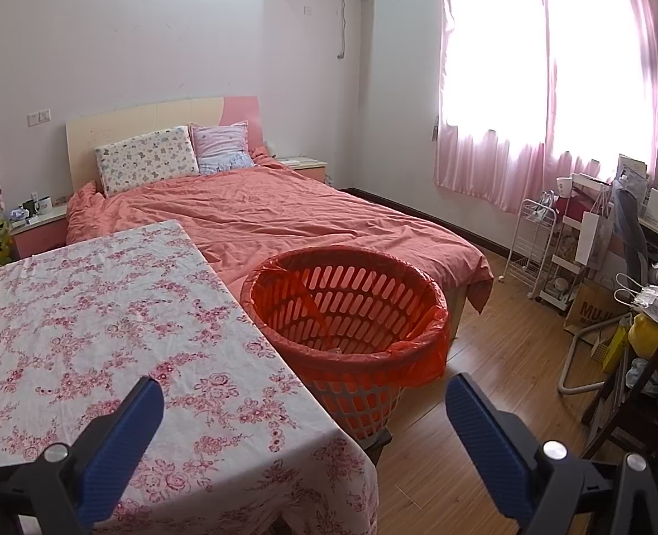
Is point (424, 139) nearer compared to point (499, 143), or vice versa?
point (499, 143)

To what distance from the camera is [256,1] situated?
7.102ft

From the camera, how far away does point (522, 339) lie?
1548 millimetres

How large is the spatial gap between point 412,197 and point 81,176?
2.702 meters

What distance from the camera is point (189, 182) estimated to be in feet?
6.622

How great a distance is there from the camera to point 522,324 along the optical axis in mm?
1673

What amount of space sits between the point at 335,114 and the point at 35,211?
270.4cm

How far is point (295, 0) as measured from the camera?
7.721 ft

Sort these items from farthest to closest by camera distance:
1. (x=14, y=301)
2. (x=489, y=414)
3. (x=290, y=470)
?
(x=14, y=301), (x=290, y=470), (x=489, y=414)

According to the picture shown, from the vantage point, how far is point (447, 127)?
8.115 ft

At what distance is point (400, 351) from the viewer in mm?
359

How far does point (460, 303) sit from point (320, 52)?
2.581 meters

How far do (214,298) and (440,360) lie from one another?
12.07 inches

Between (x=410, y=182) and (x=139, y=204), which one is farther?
(x=410, y=182)

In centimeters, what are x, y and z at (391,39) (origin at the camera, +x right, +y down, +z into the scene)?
(61.5, -212.5, 265.9)

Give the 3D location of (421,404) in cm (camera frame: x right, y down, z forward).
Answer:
(35.2, 50.7, 118.2)

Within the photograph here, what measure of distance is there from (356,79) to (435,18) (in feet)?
3.511

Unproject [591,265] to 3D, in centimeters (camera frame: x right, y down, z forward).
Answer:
(144.7, -3.5, 148.1)

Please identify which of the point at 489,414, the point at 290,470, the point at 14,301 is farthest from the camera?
the point at 14,301

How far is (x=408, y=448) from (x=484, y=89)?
241.5 cm

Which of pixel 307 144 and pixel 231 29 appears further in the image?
pixel 307 144

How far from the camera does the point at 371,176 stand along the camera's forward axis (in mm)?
3322

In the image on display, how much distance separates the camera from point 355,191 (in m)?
3.533
